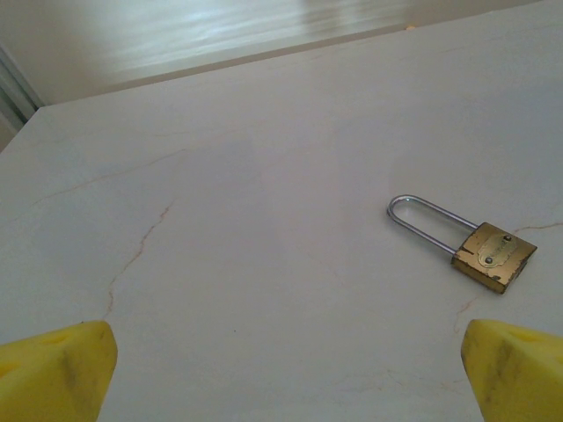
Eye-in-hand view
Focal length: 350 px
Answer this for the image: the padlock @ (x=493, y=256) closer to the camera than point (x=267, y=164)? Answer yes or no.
Yes.
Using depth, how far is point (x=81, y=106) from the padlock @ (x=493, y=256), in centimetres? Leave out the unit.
43.0
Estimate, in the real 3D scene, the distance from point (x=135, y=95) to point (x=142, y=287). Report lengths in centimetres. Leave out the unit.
27.2
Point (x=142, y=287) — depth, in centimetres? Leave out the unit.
20.0
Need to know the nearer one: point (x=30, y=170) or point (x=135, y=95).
point (x=30, y=170)
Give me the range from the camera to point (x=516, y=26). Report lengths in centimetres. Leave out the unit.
34.1
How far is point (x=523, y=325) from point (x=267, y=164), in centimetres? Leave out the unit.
18.0
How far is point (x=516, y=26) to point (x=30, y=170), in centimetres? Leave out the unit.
49.0
